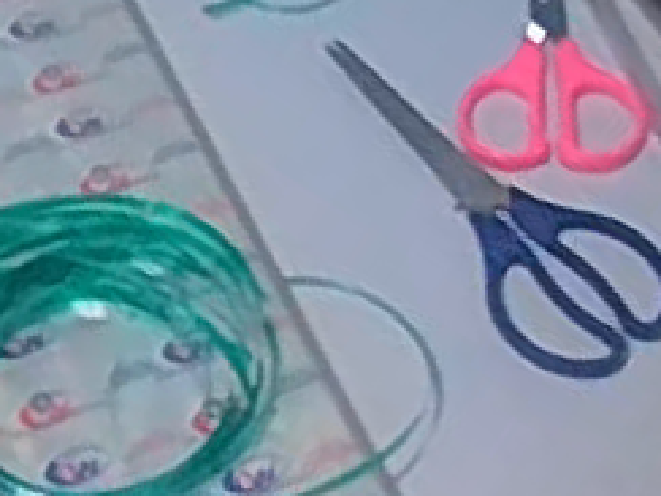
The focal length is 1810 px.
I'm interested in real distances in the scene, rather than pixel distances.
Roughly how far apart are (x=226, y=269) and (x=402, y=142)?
0.097 m

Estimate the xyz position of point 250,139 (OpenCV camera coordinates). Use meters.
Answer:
(-0.029, -0.039, 0.657)

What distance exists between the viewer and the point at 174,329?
0.593 metres

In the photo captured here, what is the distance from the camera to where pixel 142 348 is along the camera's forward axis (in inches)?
23.25

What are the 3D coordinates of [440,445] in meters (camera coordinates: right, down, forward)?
(0.036, 0.065, 0.591)

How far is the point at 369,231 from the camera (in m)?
0.639

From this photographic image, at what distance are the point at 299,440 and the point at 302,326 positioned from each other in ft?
0.146

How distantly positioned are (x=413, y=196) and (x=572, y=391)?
0.313 ft

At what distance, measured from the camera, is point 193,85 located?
2.207 ft

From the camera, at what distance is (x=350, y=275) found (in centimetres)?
63.0

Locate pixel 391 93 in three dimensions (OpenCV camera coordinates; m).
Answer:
(0.023, -0.058, 0.682)

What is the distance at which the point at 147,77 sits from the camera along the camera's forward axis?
2.192 feet

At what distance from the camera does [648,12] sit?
69.2 cm

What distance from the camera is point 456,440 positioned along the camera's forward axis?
0.592 meters

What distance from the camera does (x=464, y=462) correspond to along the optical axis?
588mm
